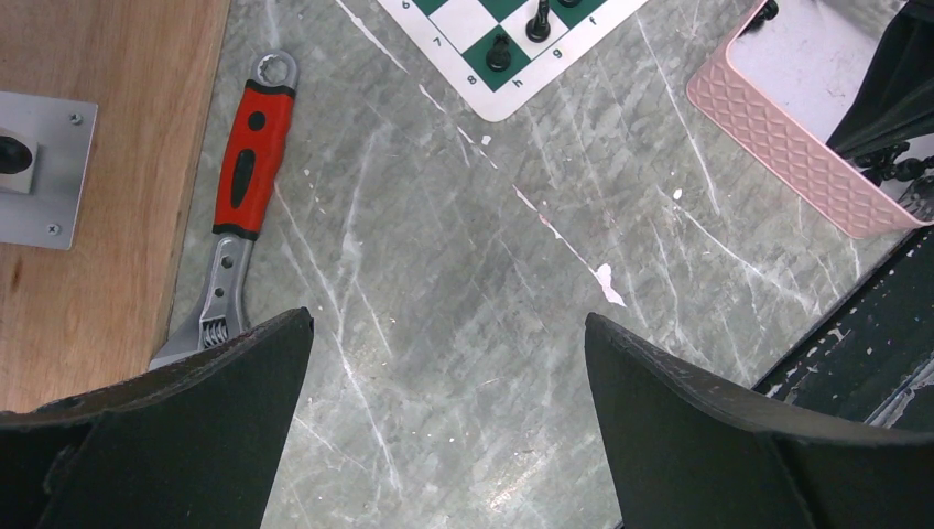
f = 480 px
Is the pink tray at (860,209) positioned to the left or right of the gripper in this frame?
Right
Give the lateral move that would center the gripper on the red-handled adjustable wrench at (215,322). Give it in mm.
Left by 160 mm
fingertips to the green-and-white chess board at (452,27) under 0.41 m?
Yes
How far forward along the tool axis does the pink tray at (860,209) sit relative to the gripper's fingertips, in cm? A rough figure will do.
15 cm
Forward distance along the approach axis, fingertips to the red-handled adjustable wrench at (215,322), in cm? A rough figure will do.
9 cm
